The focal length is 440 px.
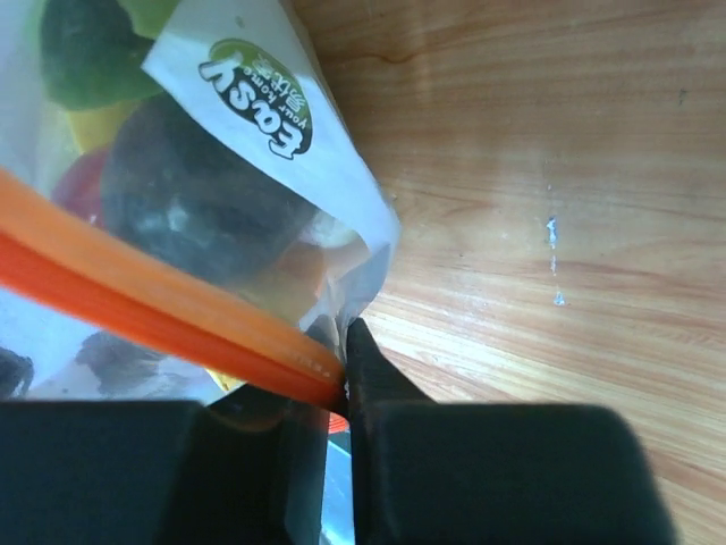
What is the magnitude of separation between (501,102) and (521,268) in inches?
2.77

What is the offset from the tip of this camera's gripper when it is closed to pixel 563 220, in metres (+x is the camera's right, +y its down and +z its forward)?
(0.083, -0.038, 0.015)

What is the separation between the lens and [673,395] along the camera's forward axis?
0.17 m

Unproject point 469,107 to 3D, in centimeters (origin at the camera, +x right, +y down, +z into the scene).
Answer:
(4.1, -6.1, 16.5)

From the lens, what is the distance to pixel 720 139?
4.70 inches

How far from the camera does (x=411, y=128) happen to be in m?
0.19

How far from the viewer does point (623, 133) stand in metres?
0.14

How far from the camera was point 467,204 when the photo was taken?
191mm

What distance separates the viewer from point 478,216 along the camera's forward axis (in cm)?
19.0

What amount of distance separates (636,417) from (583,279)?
0.07 meters

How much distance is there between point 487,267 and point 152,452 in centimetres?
18.7

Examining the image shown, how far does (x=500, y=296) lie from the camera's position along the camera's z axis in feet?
0.68

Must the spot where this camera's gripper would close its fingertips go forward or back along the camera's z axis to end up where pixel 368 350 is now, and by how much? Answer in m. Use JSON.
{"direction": "back", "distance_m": 0.039}

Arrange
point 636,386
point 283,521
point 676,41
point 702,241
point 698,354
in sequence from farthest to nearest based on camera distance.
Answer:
1. point 636,386
2. point 698,354
3. point 702,241
4. point 676,41
5. point 283,521

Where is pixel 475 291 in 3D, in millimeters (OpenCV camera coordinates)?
(57, 11, 216)

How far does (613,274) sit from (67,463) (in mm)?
175

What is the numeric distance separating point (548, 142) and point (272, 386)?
12.5 centimetres

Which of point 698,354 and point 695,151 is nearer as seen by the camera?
point 695,151

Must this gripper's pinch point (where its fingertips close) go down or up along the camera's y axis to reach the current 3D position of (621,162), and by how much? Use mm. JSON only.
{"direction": "up", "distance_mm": 54}

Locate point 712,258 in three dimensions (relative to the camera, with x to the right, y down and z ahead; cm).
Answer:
(11.1, -0.4, 13.7)

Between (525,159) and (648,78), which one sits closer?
(648,78)

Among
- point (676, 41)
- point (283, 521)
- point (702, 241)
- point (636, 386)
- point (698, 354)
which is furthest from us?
point (636, 386)

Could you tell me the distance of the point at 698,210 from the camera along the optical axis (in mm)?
132

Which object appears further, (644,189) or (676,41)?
(644,189)

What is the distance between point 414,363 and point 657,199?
7.22 inches

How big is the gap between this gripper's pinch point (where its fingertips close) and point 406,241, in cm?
9.3

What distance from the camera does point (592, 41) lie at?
127 millimetres
